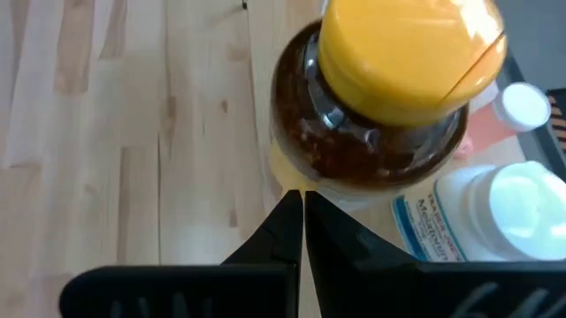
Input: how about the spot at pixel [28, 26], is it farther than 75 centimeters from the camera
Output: nope
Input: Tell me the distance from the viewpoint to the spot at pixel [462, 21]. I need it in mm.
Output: 71
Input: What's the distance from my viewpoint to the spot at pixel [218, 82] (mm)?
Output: 386
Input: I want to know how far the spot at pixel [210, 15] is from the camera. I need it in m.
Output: 0.422
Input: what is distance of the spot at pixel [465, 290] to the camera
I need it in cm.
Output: 3.7
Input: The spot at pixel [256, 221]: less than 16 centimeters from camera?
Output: nope
